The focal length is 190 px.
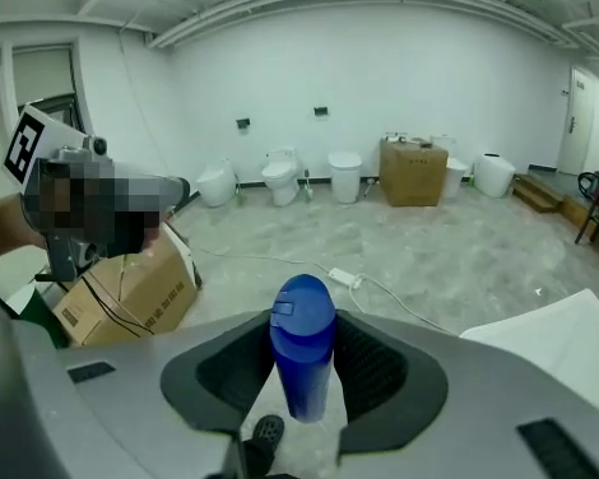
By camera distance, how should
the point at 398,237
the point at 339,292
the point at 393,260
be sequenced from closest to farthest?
1. the point at 339,292
2. the point at 393,260
3. the point at 398,237

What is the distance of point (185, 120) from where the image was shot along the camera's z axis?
2.497 m

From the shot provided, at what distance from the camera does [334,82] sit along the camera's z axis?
6.384ft

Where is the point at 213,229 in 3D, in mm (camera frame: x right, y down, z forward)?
(-974, -97, 2091)

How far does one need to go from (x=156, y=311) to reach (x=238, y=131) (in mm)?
2552

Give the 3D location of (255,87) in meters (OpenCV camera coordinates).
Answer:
(-0.618, -2.039, 2.119)

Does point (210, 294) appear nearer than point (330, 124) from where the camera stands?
Yes

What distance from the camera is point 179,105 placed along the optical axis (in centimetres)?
235.1

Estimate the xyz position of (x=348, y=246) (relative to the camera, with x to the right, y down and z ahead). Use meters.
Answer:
(0.413, 0.062, 1.598)

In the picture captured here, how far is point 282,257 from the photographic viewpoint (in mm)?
1588

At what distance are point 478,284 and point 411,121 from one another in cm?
214.9

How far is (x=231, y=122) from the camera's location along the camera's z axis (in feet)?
8.078

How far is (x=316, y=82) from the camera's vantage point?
6.501ft

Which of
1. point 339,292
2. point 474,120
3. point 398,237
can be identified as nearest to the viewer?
point 339,292

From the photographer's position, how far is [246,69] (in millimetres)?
1980

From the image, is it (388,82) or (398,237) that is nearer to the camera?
(398,237)

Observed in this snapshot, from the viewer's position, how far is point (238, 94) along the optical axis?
220.5 cm

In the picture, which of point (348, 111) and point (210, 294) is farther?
point (348, 111)

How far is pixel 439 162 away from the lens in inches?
63.48

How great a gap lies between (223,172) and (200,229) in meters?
0.877

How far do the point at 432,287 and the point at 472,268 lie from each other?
43.2 centimetres

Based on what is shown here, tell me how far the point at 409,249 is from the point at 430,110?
6.519ft

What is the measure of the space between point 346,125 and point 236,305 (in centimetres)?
243.2
